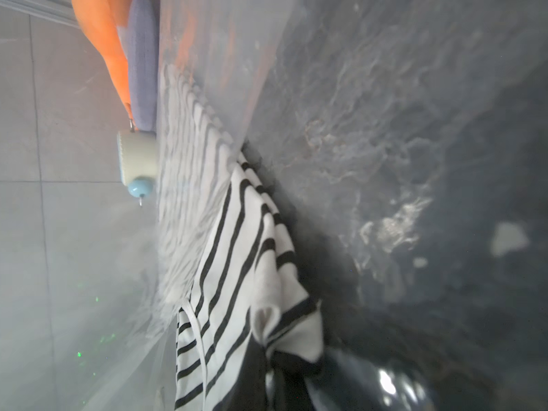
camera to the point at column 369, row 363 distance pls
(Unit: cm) approx. 6.4 centimetres
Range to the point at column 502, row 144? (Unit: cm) approx. 4.0 centimetres
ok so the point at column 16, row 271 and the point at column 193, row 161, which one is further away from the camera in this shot the point at column 16, row 271
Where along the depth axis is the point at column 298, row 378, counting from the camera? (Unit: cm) approx. 6.7 centimetres
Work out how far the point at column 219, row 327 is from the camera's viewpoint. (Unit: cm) approx. 13.5 centimetres
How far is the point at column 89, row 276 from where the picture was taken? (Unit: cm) approx. 44.6 centimetres
